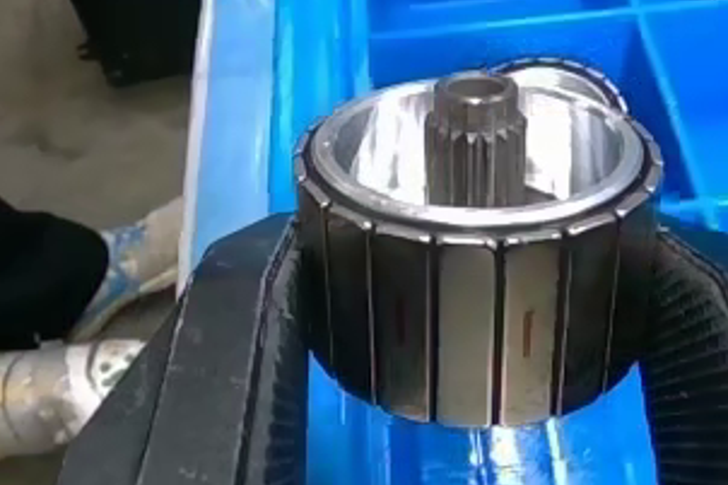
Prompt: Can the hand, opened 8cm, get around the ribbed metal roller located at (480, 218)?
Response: yes

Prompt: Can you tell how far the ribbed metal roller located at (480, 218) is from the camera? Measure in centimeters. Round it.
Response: 8

